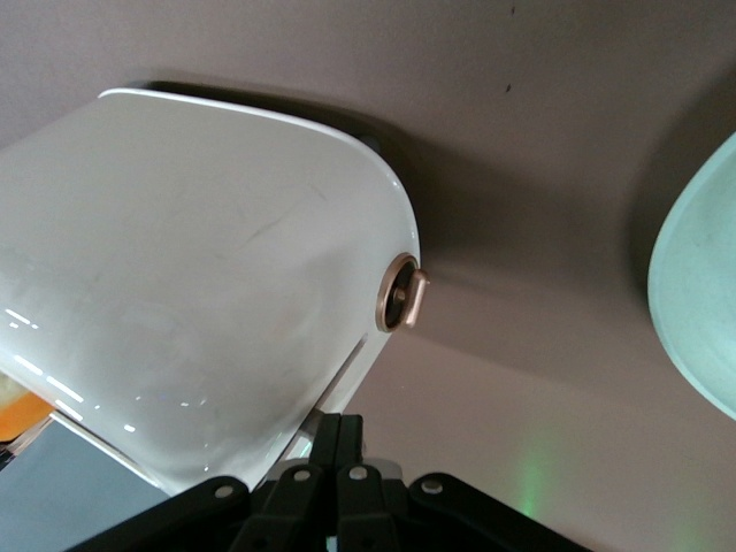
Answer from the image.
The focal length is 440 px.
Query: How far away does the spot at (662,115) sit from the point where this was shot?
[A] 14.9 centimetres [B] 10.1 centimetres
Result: [A] 14.9 centimetres
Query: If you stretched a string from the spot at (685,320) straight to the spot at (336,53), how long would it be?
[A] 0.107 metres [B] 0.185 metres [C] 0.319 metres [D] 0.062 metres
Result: [B] 0.185 metres
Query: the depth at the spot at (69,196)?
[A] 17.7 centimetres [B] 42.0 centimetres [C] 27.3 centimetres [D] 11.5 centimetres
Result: [A] 17.7 centimetres
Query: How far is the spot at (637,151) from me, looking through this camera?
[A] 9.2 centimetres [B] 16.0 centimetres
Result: [B] 16.0 centimetres
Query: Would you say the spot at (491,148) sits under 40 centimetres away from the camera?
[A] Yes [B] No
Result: [A] Yes
